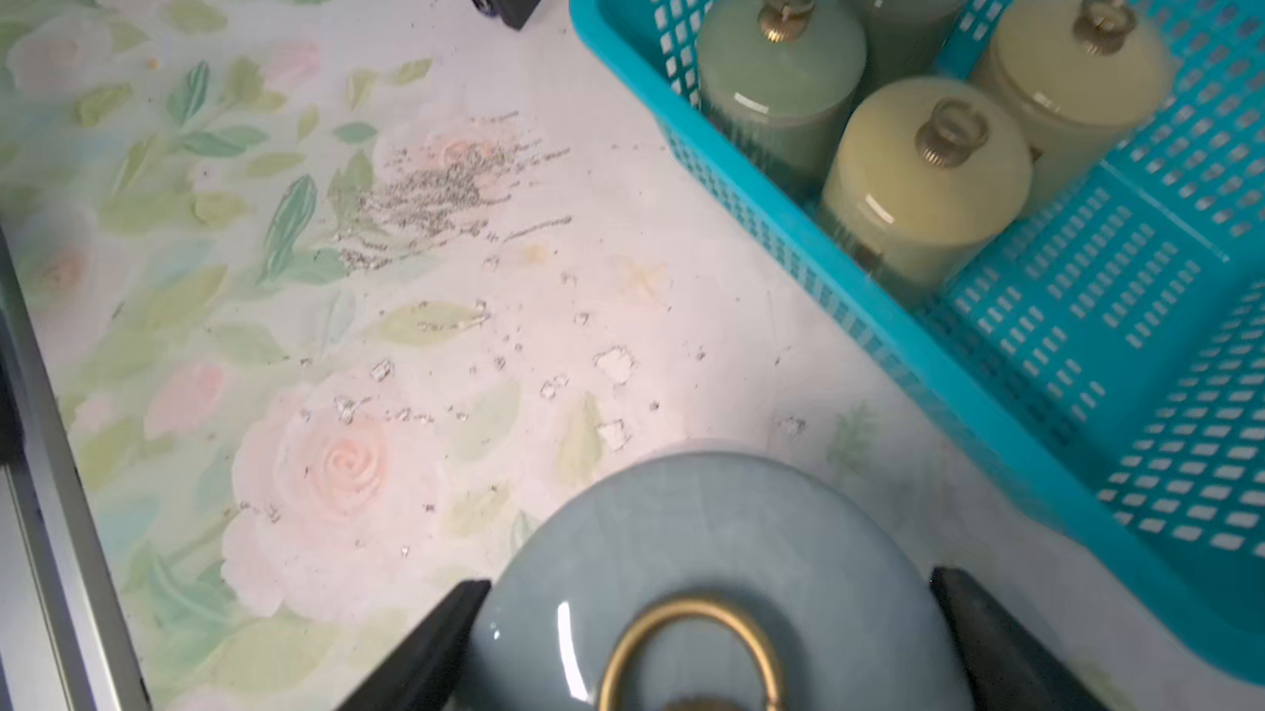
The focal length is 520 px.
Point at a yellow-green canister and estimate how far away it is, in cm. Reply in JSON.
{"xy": [930, 174], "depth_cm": 21.4}
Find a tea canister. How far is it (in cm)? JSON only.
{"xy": [1080, 67], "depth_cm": 23.7}
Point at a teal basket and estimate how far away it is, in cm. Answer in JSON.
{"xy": [1172, 360], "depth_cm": 28.7}
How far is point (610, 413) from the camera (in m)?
0.274
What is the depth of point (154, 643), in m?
0.239
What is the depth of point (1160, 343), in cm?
29.0
